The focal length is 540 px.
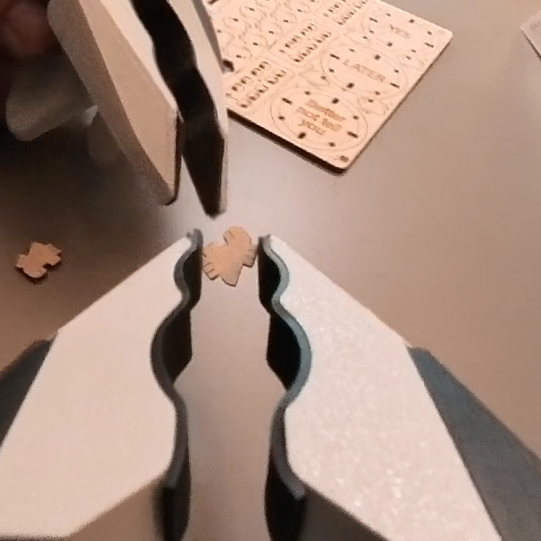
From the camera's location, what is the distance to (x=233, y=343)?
202 mm

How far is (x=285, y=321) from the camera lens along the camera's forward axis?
0.102 meters

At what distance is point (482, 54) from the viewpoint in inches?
15.02

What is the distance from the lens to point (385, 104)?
315 millimetres

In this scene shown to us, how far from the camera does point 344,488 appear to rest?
0.070 m

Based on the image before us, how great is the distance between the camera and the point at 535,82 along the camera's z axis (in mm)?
373
